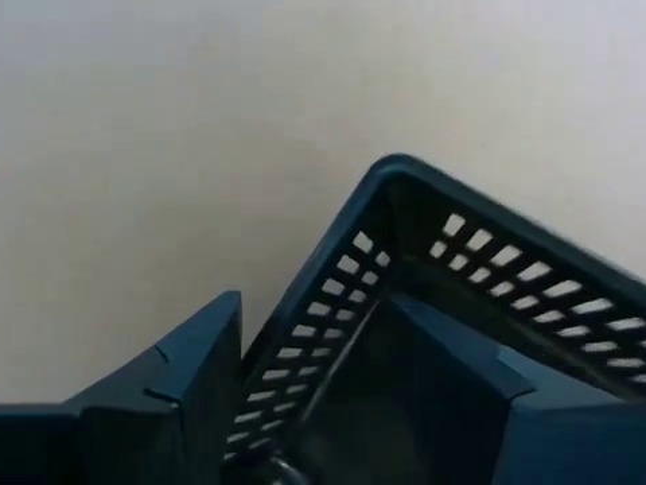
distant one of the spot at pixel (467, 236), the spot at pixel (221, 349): spot at pixel (467, 236)
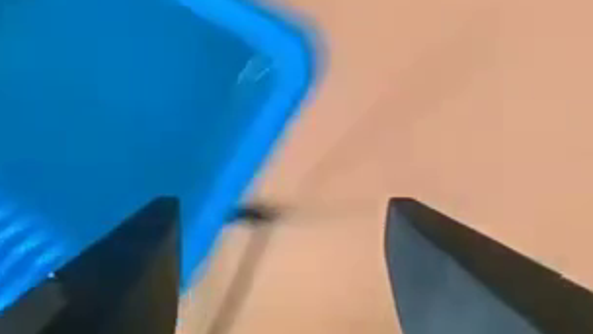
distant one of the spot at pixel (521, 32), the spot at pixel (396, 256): spot at pixel (521, 32)
